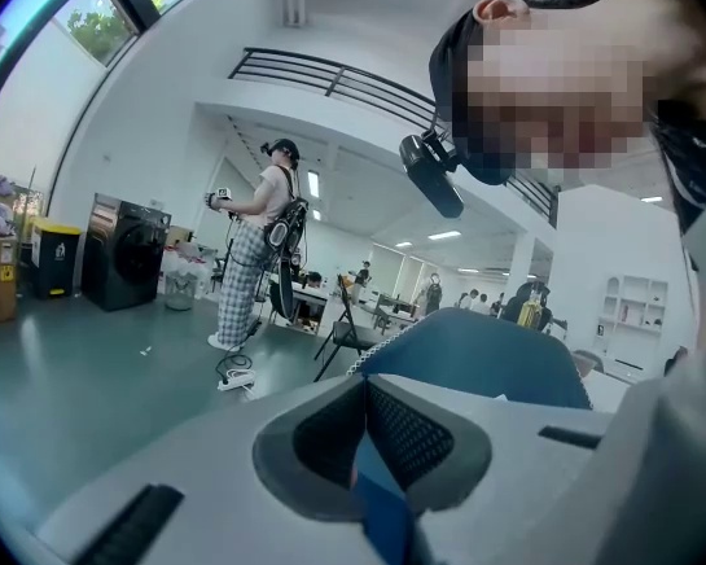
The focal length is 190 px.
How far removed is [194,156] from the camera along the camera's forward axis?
6.815ft

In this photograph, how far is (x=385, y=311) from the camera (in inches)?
94.09

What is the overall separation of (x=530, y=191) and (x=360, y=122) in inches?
128.51

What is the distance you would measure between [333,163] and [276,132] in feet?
3.446

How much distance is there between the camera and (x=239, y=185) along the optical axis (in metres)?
3.848

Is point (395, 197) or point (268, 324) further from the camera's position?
point (395, 197)

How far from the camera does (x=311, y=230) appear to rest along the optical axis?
5701 mm

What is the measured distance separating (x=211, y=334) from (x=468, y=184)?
3322mm

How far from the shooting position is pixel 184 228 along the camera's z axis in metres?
2.521

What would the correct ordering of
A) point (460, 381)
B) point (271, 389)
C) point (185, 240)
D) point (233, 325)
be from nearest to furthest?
point (460, 381)
point (271, 389)
point (233, 325)
point (185, 240)

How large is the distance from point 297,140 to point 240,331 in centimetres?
291.0

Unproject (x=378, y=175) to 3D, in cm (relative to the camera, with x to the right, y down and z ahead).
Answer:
(43.0, -181.7, 303.6)

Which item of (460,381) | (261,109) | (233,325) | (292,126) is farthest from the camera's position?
(292,126)

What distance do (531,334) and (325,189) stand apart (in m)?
4.742

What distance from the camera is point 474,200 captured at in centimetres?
237.4

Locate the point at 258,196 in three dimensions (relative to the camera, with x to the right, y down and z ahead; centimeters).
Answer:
(-60.4, -54.6, 111.6)

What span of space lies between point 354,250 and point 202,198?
13.925 feet

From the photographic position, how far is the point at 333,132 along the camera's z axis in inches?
76.68

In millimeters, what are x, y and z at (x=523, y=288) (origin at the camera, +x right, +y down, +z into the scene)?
(1265, 48, 1159)

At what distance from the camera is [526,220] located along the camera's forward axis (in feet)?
7.908

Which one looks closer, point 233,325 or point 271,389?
point 271,389

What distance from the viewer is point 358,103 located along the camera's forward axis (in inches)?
80.33
